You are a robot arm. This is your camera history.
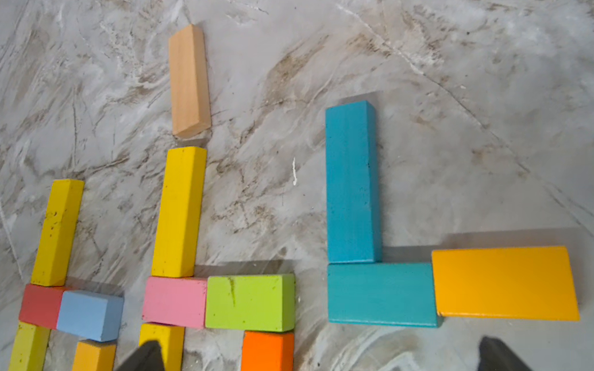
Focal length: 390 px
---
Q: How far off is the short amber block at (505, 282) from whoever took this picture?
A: approx. 0.180 m
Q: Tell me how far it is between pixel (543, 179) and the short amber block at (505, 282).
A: approx. 0.053 m
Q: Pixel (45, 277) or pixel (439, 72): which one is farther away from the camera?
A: pixel (45, 277)
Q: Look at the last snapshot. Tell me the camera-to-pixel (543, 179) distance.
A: approx. 0.188 m
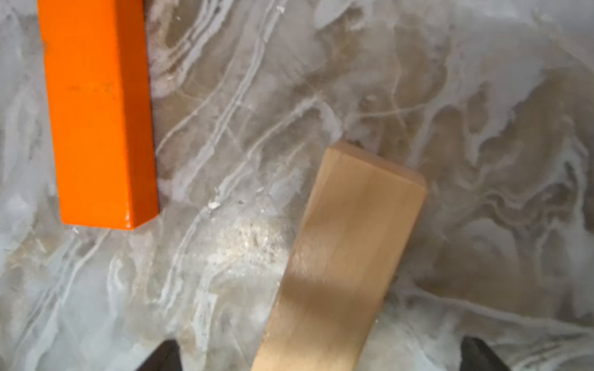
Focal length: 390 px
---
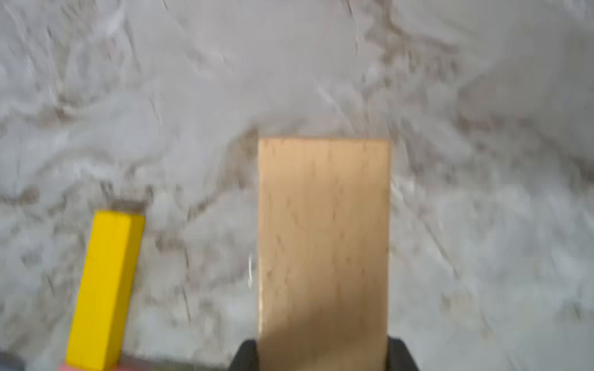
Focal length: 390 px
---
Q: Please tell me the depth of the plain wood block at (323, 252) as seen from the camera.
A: approx. 0.084 m
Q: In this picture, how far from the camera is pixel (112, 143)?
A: approx. 0.291 m
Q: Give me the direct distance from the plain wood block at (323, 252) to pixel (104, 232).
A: approx. 0.227 m
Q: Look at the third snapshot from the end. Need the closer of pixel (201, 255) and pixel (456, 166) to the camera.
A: pixel (456, 166)
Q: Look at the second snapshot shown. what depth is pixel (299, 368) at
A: approx. 0.124 m
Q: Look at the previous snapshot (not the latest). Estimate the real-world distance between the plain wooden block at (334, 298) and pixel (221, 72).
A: approx. 0.074 m
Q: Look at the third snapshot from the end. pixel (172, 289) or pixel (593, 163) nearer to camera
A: pixel (593, 163)
